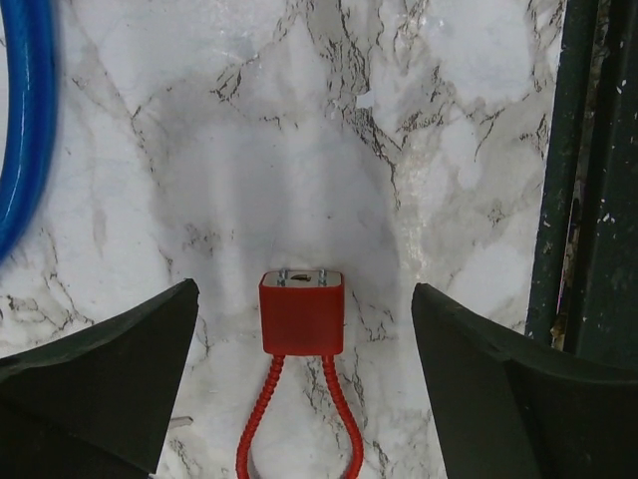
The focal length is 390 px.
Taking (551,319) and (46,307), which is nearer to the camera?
(46,307)

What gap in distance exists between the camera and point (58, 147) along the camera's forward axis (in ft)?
0.483

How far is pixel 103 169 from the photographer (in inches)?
5.93

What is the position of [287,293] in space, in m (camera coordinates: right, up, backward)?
(-0.013, -0.019, -0.152)

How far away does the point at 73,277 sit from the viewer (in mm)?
165

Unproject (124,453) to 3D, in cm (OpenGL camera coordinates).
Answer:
(-4.7, -4.9, -9.1)

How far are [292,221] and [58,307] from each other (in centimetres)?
11.0

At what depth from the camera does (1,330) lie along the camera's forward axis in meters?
0.171

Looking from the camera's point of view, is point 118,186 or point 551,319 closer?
point 118,186

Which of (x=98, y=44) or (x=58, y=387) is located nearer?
(x=58, y=387)

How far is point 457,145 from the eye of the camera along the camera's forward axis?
15.3 cm

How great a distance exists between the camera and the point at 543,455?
6.4 centimetres

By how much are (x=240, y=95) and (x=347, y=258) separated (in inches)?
3.03

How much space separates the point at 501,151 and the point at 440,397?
98 mm

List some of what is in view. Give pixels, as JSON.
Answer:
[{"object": "red cable lock", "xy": [301, 314]}]

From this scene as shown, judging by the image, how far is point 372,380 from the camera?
7.36 inches

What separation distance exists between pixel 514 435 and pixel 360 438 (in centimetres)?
14.2

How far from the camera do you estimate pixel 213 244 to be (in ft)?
0.532
